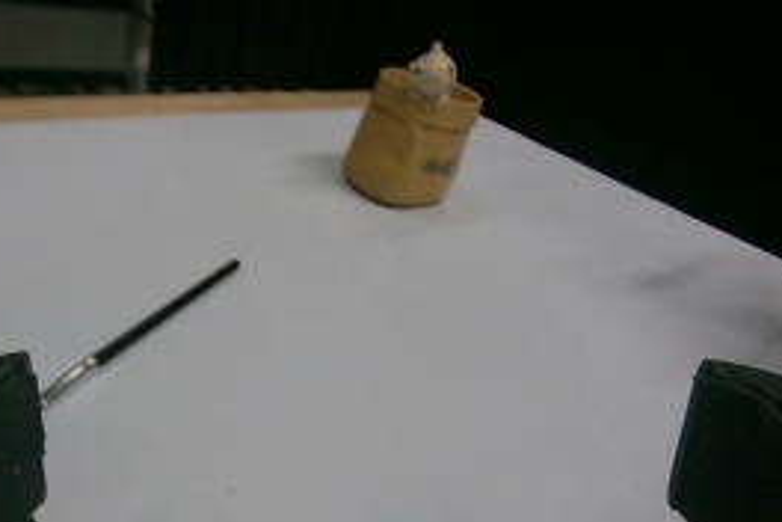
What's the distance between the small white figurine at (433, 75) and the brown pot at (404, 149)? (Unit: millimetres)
Looks like 51 mm.
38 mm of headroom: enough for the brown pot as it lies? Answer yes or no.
No.
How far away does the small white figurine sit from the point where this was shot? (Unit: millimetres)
398 mm or so.
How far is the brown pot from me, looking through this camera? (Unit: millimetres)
The depth is 432 mm.
